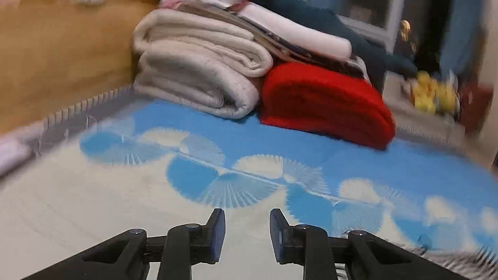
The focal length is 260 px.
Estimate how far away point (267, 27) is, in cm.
97.0
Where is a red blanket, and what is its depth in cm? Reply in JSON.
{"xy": [309, 98], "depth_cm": 93.4}
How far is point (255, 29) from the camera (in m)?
0.956
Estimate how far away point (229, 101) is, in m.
0.982
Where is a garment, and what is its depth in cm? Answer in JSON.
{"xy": [198, 62], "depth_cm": 93.4}
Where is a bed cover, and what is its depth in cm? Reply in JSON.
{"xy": [153, 167], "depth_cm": 60.3}
